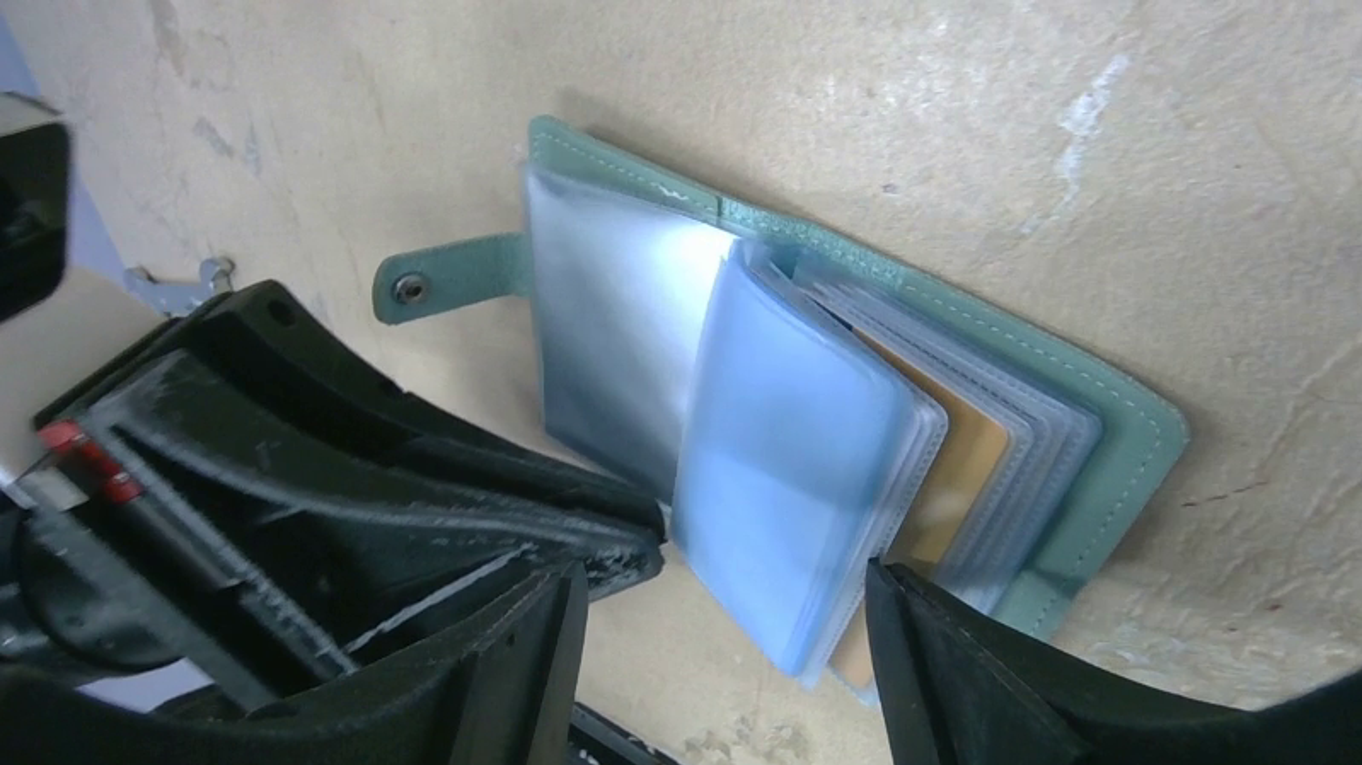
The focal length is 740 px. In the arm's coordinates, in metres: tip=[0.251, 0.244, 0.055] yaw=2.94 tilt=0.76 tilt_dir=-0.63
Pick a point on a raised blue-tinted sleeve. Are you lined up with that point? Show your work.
Raised blue-tinted sleeve: at (793, 493)
Where the gripper would land if it went straight down: (793, 545)
Offset right in the picture ≈ -0.001 m
Offset up in the picture ≈ 0.013 m
Picture right, in the arm's axes = (cos(yaw), sin(yaw)) = (cos(2.94), sin(2.94)) = (-0.980, 0.200)
Picture up, in the arm's axes = (-sin(yaw), cos(yaw)) = (-0.200, -0.980)
Move = offset right · picture right + offset up · picture up = -0.001 · (-0.980, 0.200) + 0.013 · (-0.200, -0.980) = (-0.002, -0.013) m
Goal = tip + move = (0.251, 0.244) + (-0.002, -0.013) = (0.249, 0.231) m
Distance to move = √((-0.002)² + (-0.013)²) = 0.013 m
Lined up (within 0.02 m)? 0.013 < 0.02, so yes
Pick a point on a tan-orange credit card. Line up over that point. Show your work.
Tan-orange credit card: at (960, 469)
Where the gripper would land if it went straight down: (793, 545)
Offset right in the picture ≈ 0.033 m
Offset up in the picture ≈ 0.029 m
Picture right, in the arm's axes = (cos(yaw), sin(yaw)) = (cos(2.94), sin(2.94)) = (-0.980, 0.200)
Picture up, in the arm's axes = (-sin(yaw), cos(yaw)) = (-0.200, -0.980)
Move = offset right · picture right + offset up · picture up = 0.033 · (-0.980, 0.200) + 0.029 · (-0.200, -0.980) = (-0.038, -0.022) m
Goal = tip + move = (0.251, 0.244) + (-0.038, -0.022) = (0.213, 0.222) m
Distance to move = √((-0.038)² + (-0.022)²) = 0.044 m
Lined up to begin with (within 0.02 m)? 0.044 ≥ 0.02, so no
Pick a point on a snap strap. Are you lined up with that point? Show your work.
Snap strap: at (420, 285)
Where the gripper would land if it went straight down: (793, 545)
Offset right in the picture ≈ -0.116 m
Offset up in the picture ≈ 0.042 m
Picture right, in the arm's axes = (cos(yaw), sin(yaw)) = (cos(2.94), sin(2.94)) = (-0.980, 0.200)
Picture up, in the arm's axes = (-sin(yaw), cos(yaw)) = (-0.200, -0.980)
Move = offset right · picture right + offset up · picture up = -0.116 · (-0.980, 0.200) + 0.042 · (-0.200, -0.980) = (0.105, -0.064) m
Goal = tip + move = (0.251, 0.244) + (0.105, -0.064) = (0.356, 0.180) m
Distance to move = √(0.105² + (-0.064)²) = 0.123 m
Lined up (within 0.02 m)? 0.123 ≥ 0.02, so no
